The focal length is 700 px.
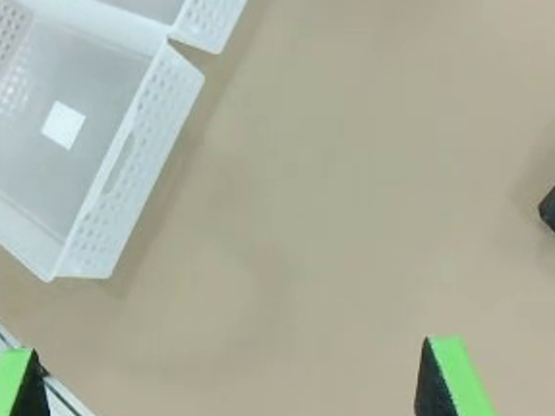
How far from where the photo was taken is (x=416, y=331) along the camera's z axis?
455 mm

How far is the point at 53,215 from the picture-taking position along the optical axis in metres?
0.63

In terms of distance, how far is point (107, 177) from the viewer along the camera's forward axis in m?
0.52

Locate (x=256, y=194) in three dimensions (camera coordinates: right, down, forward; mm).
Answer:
(-16, -10, 535)

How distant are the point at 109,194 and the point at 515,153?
303 millimetres

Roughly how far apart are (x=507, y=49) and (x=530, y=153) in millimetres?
77

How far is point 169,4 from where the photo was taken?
61.9 centimetres

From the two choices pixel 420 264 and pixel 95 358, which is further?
pixel 95 358

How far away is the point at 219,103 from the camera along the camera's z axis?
22.43 inches

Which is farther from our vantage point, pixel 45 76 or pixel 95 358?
pixel 45 76

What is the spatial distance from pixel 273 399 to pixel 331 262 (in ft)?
0.35

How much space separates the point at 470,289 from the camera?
44.5 centimetres

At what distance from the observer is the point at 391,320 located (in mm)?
466

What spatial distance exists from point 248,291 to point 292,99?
15.0cm

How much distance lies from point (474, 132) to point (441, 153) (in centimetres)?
2.7

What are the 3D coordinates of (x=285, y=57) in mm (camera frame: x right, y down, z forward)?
(7, -119, 548)

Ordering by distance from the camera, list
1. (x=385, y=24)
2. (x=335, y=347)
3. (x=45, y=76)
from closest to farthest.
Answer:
(x=335, y=347) → (x=385, y=24) → (x=45, y=76)

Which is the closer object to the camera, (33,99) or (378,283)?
(378,283)

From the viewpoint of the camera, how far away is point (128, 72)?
24.62 inches

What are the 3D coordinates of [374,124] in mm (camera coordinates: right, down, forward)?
(70, -59, 501)

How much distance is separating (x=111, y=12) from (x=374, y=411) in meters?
0.37

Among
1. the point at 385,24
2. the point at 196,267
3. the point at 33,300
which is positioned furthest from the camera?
the point at 33,300

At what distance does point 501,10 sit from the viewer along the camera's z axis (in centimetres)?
47.0
